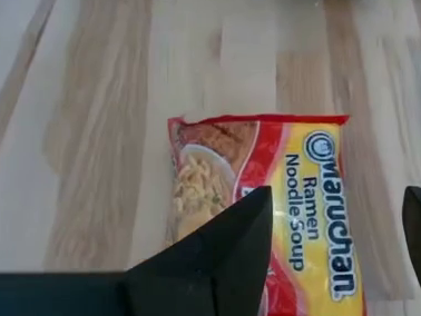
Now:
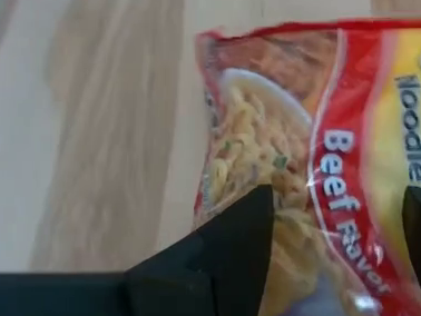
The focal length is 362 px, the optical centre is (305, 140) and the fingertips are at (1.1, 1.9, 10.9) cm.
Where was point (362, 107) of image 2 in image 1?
[265, 172]
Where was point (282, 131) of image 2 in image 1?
[219, 182]
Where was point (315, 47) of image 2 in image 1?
[241, 132]
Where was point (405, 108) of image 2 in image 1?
[289, 176]
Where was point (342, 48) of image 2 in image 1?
[258, 133]
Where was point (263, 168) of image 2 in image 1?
[205, 202]
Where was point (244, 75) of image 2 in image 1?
[198, 147]
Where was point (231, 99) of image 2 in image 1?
[188, 162]
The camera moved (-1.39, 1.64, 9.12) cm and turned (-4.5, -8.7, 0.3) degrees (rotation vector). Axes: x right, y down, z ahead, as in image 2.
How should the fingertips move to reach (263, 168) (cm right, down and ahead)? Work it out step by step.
In image 1: (205, 202)
Lens distortion: small
Corrected for the turn = (205, 202) rotated by (4.5, 8.7, -0.3) degrees = (263, 172)
Parallax in y = 172 - 168 = 4 px, too small to triangulate
Estimated depth ~ 11.5 cm
Right of the camera = (x - centre x) * depth / focal length = (263 - 305) * 11.5 / 362 = -1.3 cm
Down from the camera = (y - centre y) * depth / focal length = (168 - 140) * 11.5 / 362 = 0.9 cm
From the fingertips = (right, down, depth) - fingertips = (-1.3, 0.9, 11.5) - (1.1, 1.9, 10.9) = (-2.4, -1.0, 0.6) cm
If I closed now, would that point be between the fingertips? maybe
